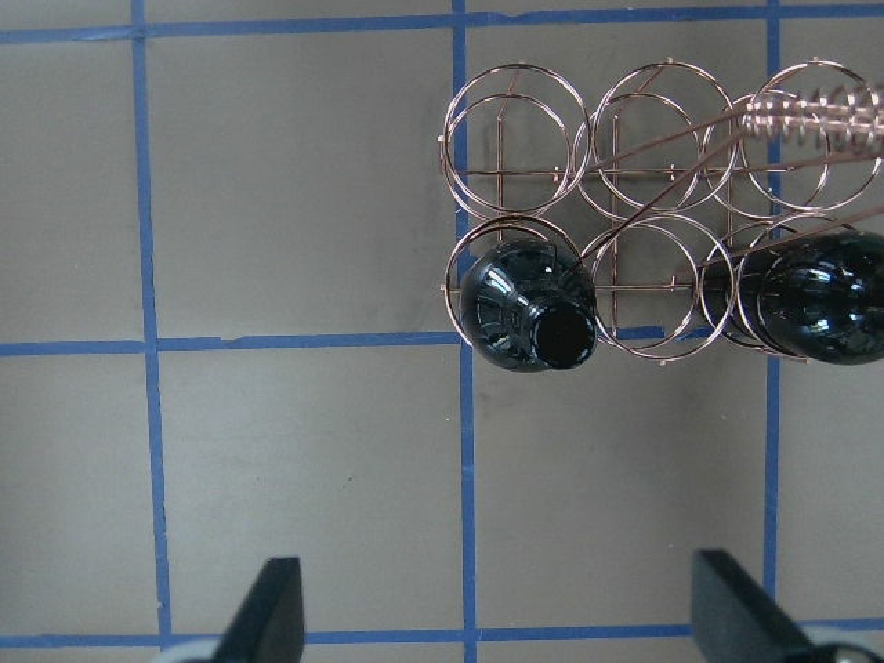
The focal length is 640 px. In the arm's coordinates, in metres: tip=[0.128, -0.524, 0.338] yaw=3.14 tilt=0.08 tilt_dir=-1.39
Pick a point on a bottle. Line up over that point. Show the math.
Bottle: pixel (544, 330)
Where the gripper would land: (469, 402)
Gap right in the picture: about 0.025 m
Gap up in the picture: about 0.058 m
Picture right, in the arm's axes = (cos(yaw), sin(yaw)) = (cos(3.14), sin(3.14)) = (-1.000, 0.002)
Picture up, in the arm's axes = (-sin(yaw), cos(yaw)) = (-0.002, -1.000)
Move = gap right * picture right + gap up * picture up = 0.025 * (-1.000, 0.002) + 0.058 * (-0.002, -1.000) = (-0.025, -0.058) m
New position = tip + move = (0.128, -0.524) + (-0.025, -0.058) = (0.103, -0.582) m
Distance to move = sqrt((-0.025)^2 + (-0.058)^2) = 0.063 m
Lined up to begin with (within 0.02 m)? 0.063 >= 0.02, so no
